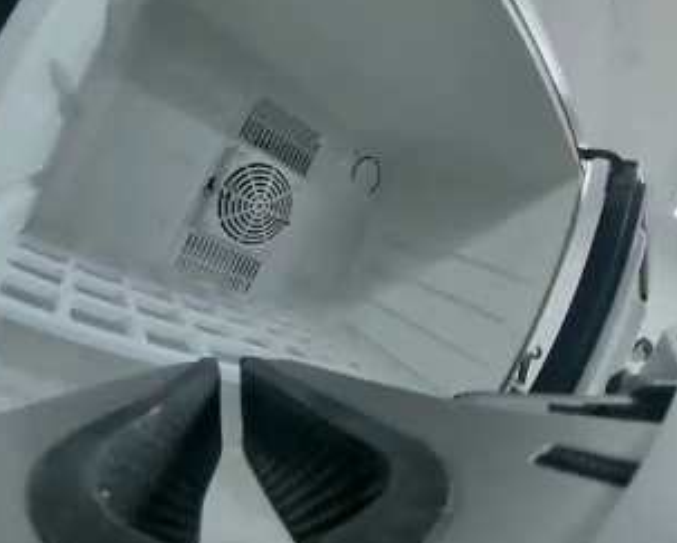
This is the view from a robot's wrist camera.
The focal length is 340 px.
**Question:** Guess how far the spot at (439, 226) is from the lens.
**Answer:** 0.375 metres

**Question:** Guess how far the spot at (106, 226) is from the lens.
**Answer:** 0.235 metres

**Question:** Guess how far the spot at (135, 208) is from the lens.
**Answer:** 0.245 metres

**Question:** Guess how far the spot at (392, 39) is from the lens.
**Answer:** 0.200 metres

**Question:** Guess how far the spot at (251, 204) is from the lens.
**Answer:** 0.309 metres

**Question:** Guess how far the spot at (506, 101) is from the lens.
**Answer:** 0.229 metres

